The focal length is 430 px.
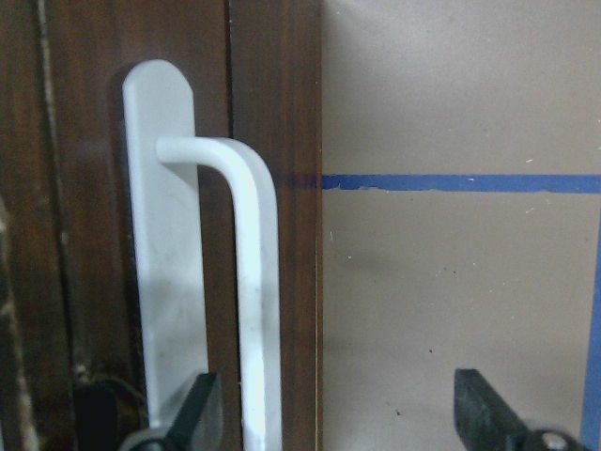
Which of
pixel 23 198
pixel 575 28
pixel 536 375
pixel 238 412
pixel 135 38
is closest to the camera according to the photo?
pixel 23 198

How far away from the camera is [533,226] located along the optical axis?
24.0cm

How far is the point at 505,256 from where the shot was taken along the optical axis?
0.247 metres

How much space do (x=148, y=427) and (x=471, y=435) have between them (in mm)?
98

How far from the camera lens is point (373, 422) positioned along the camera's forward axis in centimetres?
29.3

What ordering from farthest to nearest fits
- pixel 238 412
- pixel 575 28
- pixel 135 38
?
pixel 575 28
pixel 238 412
pixel 135 38

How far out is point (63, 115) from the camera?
0.098 metres

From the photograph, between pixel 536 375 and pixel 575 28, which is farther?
pixel 536 375

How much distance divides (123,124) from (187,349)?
0.071m

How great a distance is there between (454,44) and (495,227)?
0.105 meters

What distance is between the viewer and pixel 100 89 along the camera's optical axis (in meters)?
0.107

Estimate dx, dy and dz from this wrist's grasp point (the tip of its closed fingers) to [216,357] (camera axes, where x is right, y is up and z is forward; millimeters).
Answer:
(-44, 10, 1)

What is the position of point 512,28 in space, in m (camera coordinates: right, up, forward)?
(0.109, 0.102, 0.228)

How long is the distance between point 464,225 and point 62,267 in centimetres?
21.3

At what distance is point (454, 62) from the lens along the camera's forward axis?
0.241m

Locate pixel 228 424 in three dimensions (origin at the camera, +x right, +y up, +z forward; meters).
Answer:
(-0.030, -0.079, 0.170)

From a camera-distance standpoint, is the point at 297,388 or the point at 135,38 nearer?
the point at 135,38

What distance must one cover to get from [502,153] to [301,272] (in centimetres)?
13.0

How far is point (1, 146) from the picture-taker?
0.086 metres

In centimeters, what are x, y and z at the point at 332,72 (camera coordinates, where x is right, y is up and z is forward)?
(1.6, 9.2, 26.5)

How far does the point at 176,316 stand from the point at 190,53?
0.275 feet

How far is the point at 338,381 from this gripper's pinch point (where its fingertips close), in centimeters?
14.7

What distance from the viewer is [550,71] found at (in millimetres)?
225

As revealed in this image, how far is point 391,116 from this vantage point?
25.7 cm

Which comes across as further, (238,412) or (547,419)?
(547,419)

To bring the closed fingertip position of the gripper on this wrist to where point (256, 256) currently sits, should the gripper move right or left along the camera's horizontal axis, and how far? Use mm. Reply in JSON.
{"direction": "left", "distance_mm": 24}

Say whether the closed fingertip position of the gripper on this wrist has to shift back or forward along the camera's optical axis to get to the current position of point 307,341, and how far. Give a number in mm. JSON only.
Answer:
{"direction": "forward", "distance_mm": 108}
